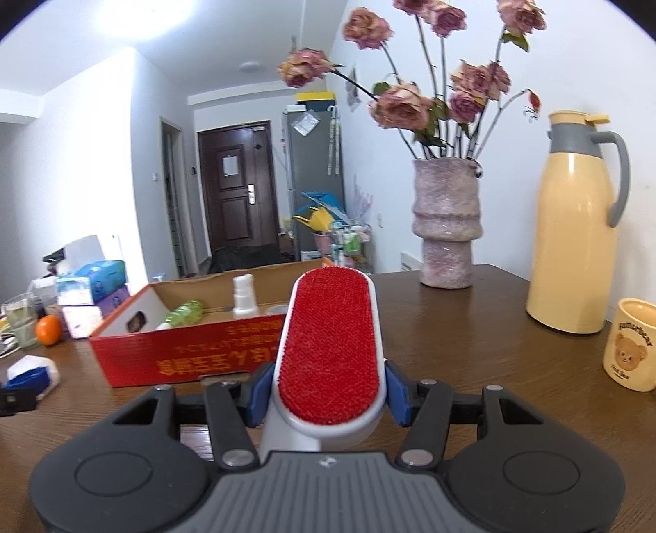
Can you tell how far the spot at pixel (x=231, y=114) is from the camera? About 3.93 m.
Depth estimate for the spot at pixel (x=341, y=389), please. About 0.12 m.
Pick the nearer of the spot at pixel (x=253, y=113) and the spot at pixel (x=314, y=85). The spot at pixel (x=314, y=85).
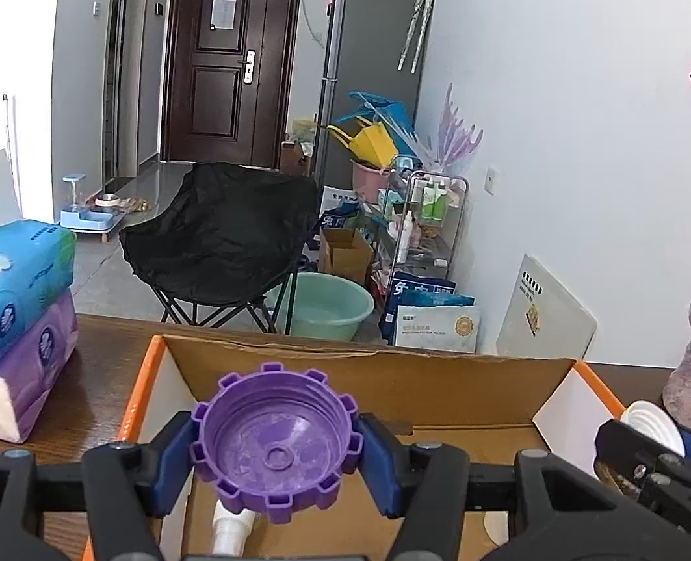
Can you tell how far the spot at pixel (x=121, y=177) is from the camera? About 3.45 m.
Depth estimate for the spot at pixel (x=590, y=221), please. About 1.11 m.
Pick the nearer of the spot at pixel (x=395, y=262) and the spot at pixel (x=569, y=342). The spot at pixel (x=569, y=342).
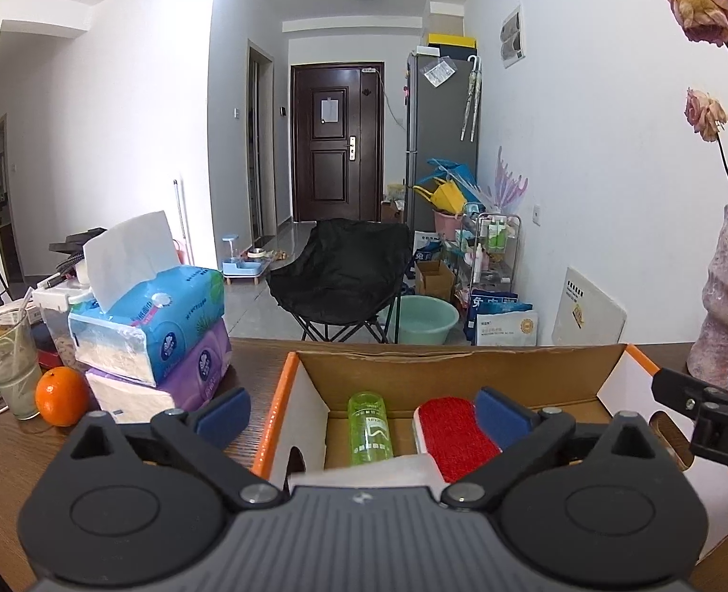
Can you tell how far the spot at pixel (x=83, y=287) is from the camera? About 0.28 m.
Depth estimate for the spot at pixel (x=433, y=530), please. About 0.05 m.
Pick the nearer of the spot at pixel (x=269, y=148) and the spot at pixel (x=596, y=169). The spot at pixel (x=596, y=169).
